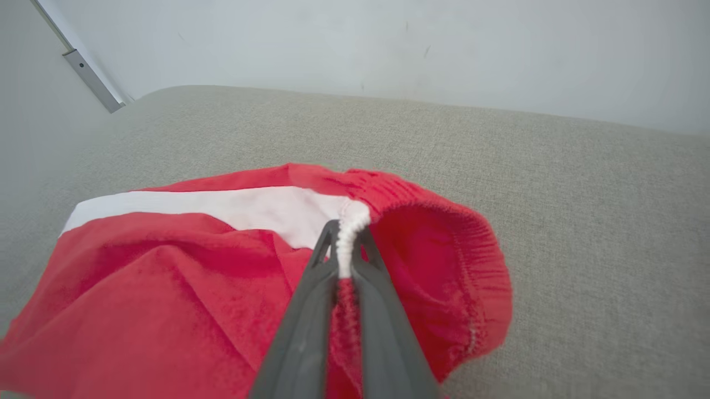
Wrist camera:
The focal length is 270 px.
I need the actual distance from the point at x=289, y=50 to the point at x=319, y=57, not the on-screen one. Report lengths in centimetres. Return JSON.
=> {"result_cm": 6.5}
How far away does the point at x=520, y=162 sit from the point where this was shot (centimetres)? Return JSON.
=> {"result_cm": 20.7}
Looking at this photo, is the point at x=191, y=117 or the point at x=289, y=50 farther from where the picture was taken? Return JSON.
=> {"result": "point at x=289, y=50"}
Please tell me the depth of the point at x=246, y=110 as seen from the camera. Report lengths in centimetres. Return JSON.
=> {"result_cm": 33.4}
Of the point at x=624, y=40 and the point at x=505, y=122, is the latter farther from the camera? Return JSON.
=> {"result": false}
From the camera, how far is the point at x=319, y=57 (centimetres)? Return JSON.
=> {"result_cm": 49.7}
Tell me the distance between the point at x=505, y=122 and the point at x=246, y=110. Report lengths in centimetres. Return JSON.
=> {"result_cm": 28.9}
